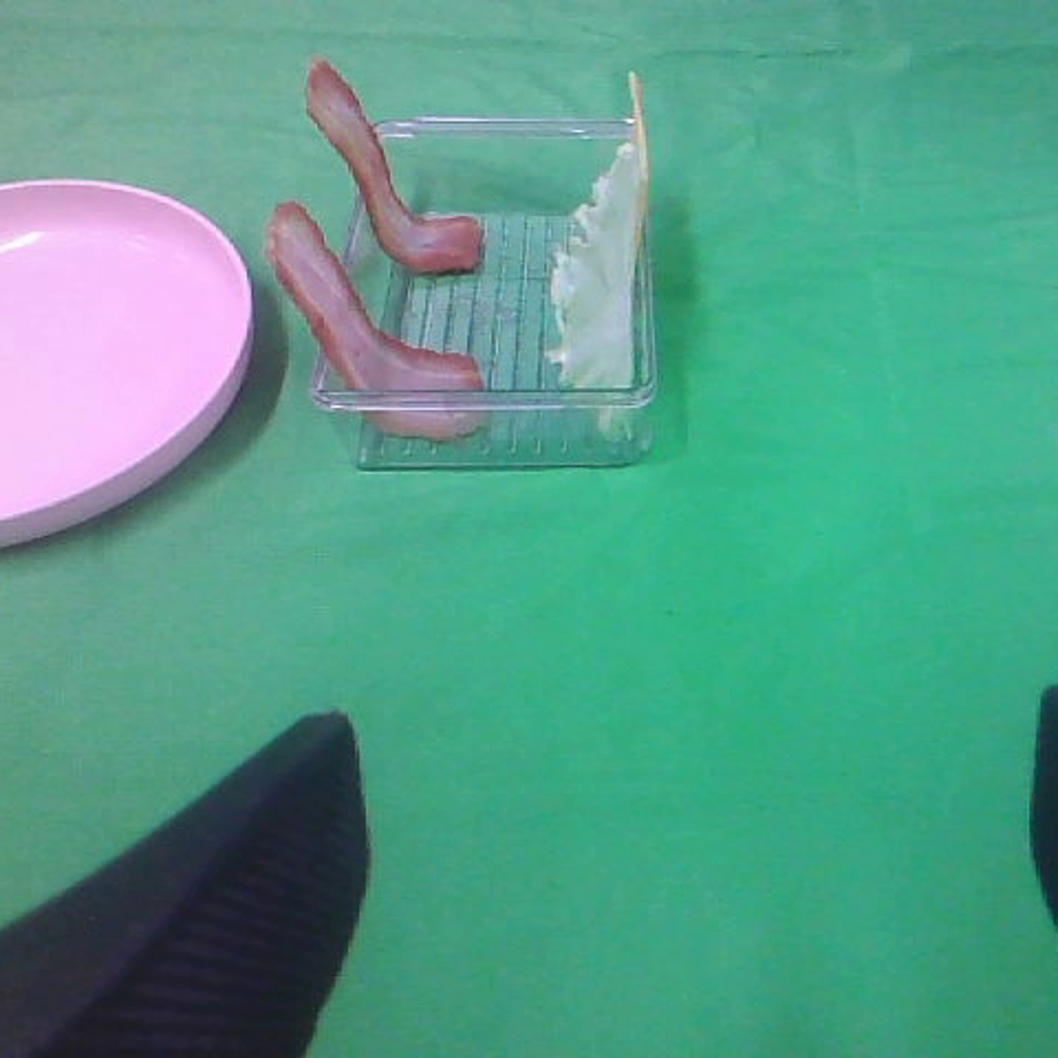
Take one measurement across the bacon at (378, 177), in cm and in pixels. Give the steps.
Real span ≈ 10.3 cm
Edges: (307, 101), (463, 269)
Span in pixels = √((463 - 307)² + (269 - 101)²) = 229 px
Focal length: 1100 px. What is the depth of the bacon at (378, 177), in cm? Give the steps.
Distance = focal length × real span / span in pixels = 1100 × 10.3 / 229 = 49.5 cm
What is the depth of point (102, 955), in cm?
7.4
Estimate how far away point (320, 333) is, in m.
0.437
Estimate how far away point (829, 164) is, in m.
0.606
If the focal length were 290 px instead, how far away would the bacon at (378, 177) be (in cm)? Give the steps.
Distance = focal length × real span / span in pixels = 290 × 10.3 / 229 = 13.0 cm
